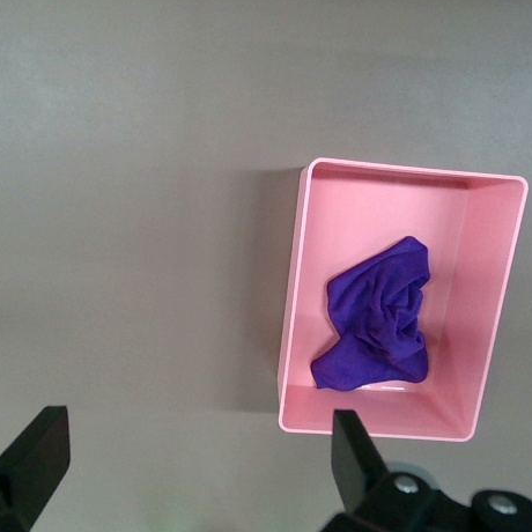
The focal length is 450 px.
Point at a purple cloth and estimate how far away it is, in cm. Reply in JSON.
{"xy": [375, 300], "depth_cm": 57.4}
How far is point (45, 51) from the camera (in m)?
0.532
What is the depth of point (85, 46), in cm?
53.2
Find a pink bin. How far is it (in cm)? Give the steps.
Location: (356, 207)
Endpoints: (288, 291), (500, 315)
Span in pixels = sqrt((500 - 288)^2 + (315 - 291)^2) = 213 px
True span ≈ 25.0 cm
Distance = focal length * true span / span in pixels = 450 * 25.0 / 213 = 52.8 cm
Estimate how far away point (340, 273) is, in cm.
59.7
